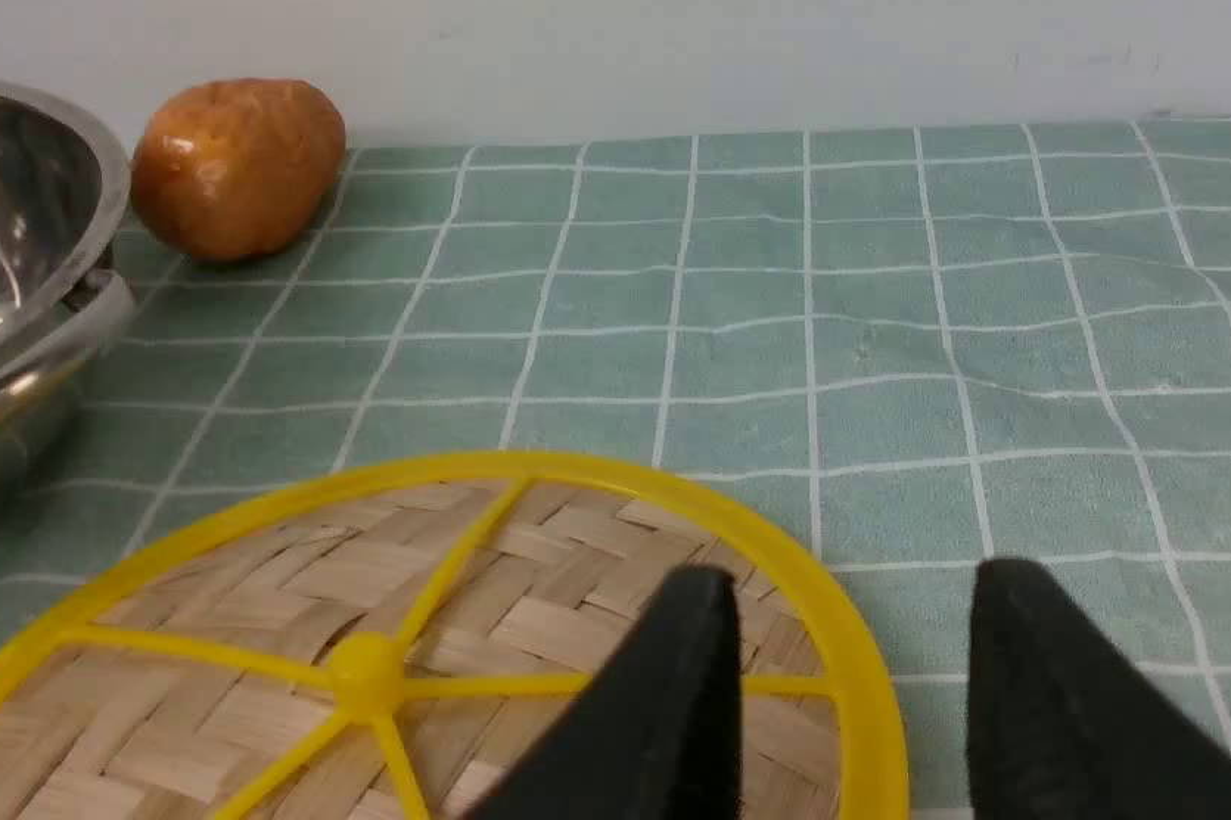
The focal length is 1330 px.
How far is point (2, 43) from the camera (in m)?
0.556
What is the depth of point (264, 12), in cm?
55.0
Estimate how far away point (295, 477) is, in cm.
39.7
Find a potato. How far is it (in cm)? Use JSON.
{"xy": [241, 146], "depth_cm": 47.5}
